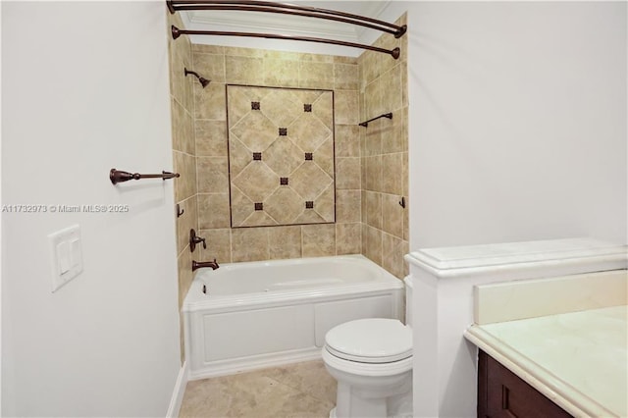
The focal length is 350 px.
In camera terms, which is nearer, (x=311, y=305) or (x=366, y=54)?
(x=311, y=305)

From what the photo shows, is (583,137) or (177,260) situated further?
(177,260)

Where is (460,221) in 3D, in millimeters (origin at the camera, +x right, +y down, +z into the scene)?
(802, 67, 1922)

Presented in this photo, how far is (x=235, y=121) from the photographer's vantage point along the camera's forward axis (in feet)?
10.1

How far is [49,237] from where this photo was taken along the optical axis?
2.53 feet

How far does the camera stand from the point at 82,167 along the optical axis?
0.95m

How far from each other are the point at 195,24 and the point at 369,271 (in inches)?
98.7

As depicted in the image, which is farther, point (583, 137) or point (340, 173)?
point (340, 173)

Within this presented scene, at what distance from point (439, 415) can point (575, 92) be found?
46.4 inches

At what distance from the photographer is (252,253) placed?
3217 mm

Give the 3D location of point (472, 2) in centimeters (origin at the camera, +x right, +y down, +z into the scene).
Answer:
(80, -104, 178)

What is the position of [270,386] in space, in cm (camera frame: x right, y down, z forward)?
(-27, 110, 218)

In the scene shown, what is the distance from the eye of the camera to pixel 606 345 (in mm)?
804

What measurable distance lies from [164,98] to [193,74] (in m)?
0.93

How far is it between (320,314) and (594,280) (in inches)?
67.9

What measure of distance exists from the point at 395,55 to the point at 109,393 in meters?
2.51

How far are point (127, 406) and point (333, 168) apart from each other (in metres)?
2.50

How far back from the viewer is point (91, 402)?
967 millimetres

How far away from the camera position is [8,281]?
0.65 meters

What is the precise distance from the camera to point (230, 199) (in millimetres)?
3121

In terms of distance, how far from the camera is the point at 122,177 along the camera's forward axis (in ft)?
3.88

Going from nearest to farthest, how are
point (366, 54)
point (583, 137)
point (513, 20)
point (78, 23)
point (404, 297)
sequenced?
point (78, 23)
point (583, 137)
point (513, 20)
point (404, 297)
point (366, 54)

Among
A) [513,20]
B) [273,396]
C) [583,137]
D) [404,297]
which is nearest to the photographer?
[583,137]
